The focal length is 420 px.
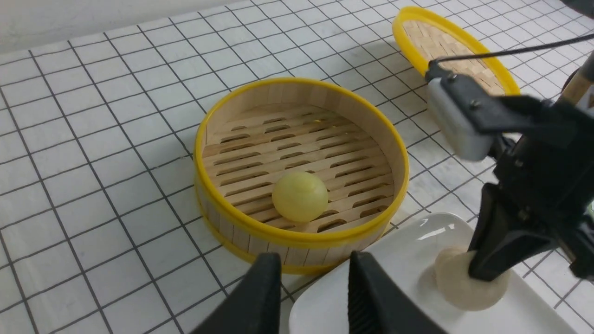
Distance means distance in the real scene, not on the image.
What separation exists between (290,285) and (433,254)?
0.156 metres

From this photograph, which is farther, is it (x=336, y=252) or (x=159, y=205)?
(x=159, y=205)

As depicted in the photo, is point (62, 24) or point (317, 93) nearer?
point (317, 93)

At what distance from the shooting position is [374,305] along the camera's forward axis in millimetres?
86

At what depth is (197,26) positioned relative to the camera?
64.7 cm

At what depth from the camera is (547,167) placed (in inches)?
11.08

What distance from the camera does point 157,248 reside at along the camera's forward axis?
41.3 cm

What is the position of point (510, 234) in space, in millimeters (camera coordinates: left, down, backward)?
(-153, 45, -306)

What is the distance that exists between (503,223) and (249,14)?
0.534m

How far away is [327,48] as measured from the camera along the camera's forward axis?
664 mm

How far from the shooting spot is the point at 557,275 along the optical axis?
0.462m

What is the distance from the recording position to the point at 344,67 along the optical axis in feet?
2.104

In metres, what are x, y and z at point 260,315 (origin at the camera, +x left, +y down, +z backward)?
(0.008, 0.028, -0.082)

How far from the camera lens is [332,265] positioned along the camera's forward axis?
41.5 centimetres

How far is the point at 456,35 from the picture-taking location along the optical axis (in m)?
0.689

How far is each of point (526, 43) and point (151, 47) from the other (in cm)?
64.3

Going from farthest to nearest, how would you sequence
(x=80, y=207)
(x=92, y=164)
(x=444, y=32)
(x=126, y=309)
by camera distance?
(x=444, y=32)
(x=92, y=164)
(x=80, y=207)
(x=126, y=309)

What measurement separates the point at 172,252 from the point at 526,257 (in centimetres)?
31.3

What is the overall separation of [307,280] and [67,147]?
0.306 meters

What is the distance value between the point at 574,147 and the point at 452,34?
477 mm

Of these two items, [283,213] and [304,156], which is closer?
[283,213]

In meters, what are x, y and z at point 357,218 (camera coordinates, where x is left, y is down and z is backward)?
(-0.060, 0.048, -0.437)

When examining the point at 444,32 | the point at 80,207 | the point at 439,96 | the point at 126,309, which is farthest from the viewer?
the point at 444,32
